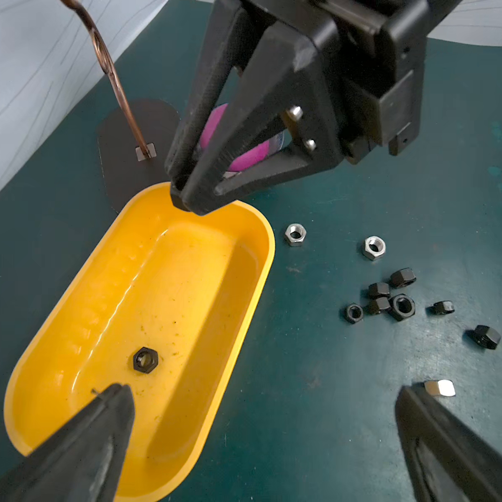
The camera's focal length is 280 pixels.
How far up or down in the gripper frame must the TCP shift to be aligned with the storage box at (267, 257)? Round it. 0.05 m down
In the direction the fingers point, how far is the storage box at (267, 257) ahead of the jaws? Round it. 0.18 m
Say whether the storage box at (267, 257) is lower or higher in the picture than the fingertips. higher
